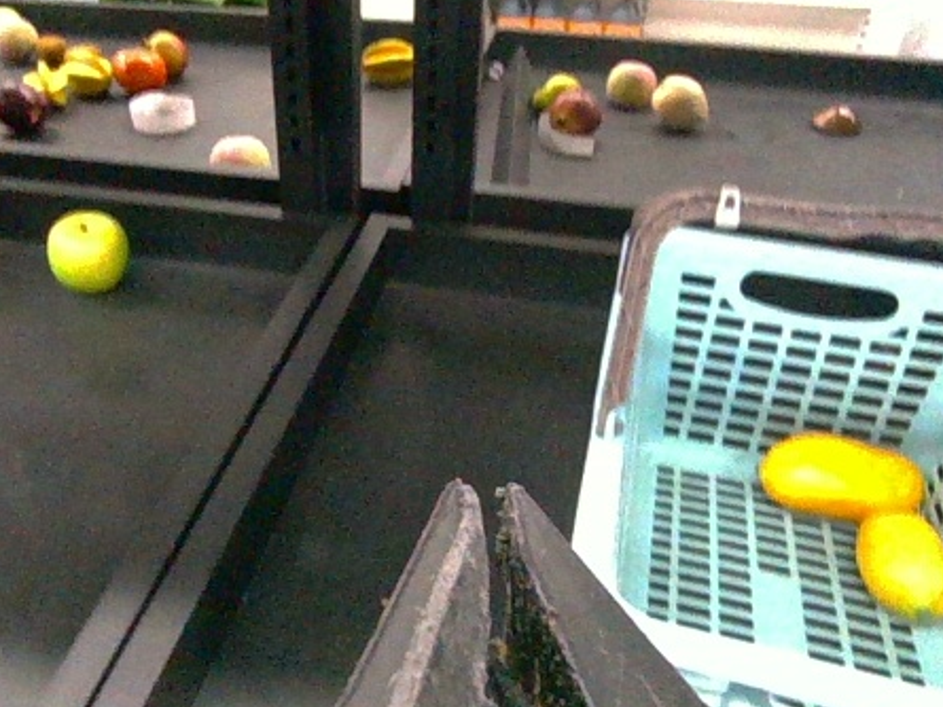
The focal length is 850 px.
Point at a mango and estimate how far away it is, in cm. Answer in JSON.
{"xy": [842, 473], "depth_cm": 62.1}
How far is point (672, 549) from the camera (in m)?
0.618
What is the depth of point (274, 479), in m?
0.640
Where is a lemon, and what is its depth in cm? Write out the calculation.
Position in the image: (903, 562)
Opposite edges: (906, 511), (906, 619)
Apparent size = 619 − 511 = 108 px
Real size ≈ 7.4 cm
Distance = focal length × real size / apparent size = 850 × 7.4 / 108 = 58.2 cm
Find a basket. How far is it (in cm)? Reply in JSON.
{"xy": [683, 447], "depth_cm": 69.8}
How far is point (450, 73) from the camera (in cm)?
85.1
